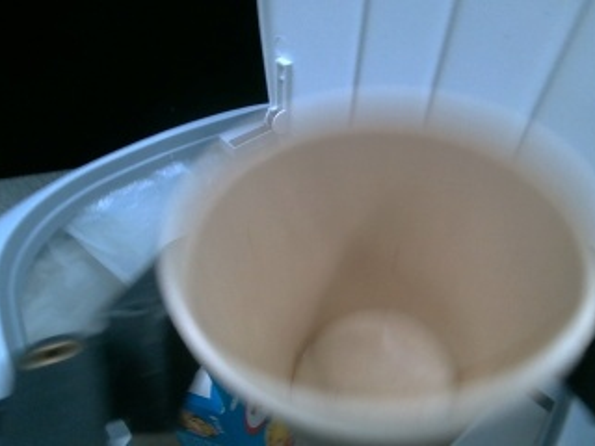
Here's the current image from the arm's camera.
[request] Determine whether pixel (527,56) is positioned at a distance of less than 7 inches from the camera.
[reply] yes
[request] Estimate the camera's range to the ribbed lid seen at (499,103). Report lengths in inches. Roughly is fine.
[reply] around 4 inches
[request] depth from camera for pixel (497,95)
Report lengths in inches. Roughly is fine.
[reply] around 4 inches
